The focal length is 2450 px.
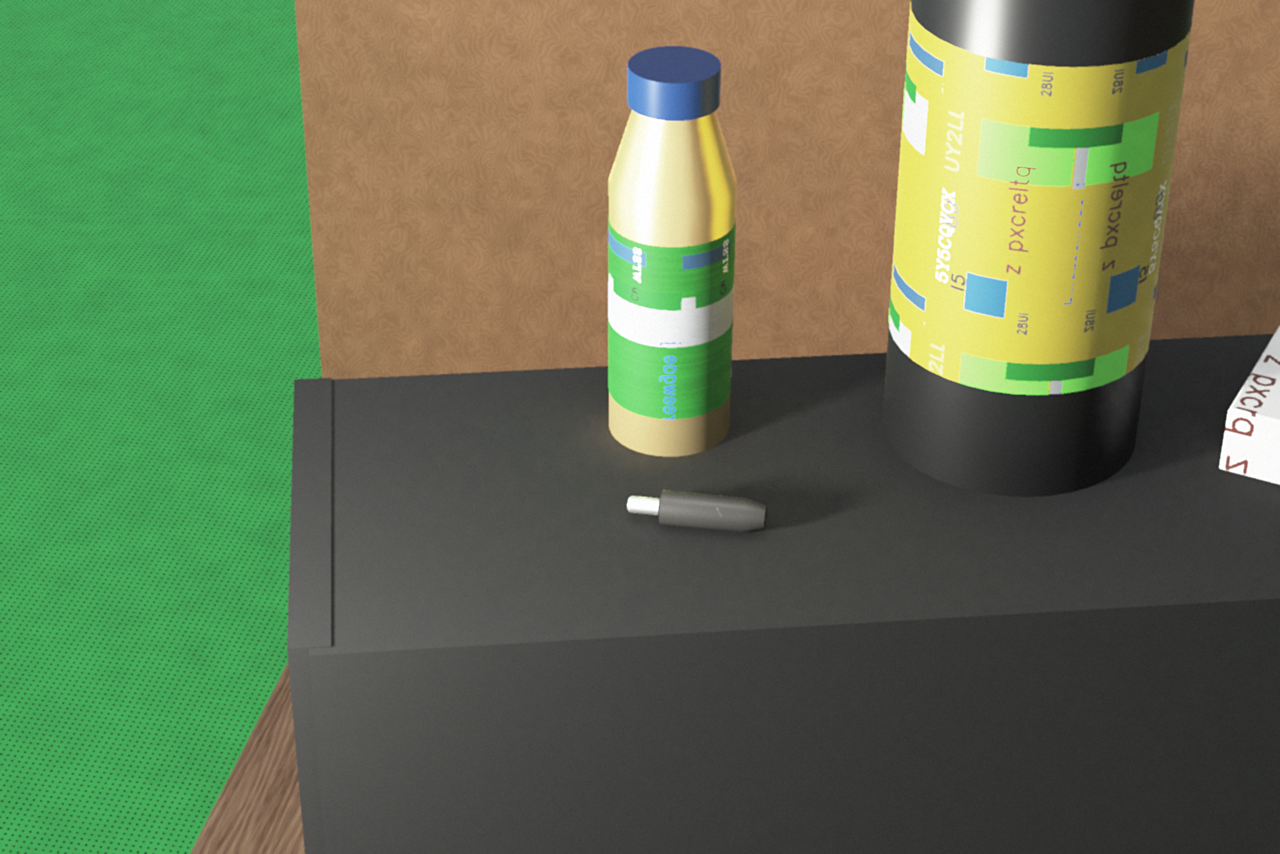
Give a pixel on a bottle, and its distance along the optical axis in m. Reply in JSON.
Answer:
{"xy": [671, 258], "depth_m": 0.798}

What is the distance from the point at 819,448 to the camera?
84.3 cm

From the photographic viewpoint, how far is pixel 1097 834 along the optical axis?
0.81 m

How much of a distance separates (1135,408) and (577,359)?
90.7 centimetres

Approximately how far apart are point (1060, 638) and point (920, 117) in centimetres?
17.0

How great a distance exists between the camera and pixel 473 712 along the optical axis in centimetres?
76.0

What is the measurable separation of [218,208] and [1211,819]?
130.22 inches

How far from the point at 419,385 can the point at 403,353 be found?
33.83 inches

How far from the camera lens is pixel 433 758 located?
76.8 cm

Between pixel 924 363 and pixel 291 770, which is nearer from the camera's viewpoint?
pixel 924 363

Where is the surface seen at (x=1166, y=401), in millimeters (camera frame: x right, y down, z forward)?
(187, -9, 871)

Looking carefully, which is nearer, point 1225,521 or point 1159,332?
point 1225,521

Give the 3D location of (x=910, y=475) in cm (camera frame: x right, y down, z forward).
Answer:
(9.2, 1.6, 82.9)

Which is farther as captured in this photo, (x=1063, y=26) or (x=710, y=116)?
(x=710, y=116)

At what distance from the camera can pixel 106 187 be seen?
13.227 feet

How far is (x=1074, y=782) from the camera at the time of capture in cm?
80.1

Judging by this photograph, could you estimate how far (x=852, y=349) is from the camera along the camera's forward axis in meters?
1.66

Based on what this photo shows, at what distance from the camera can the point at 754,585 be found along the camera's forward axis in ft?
2.54
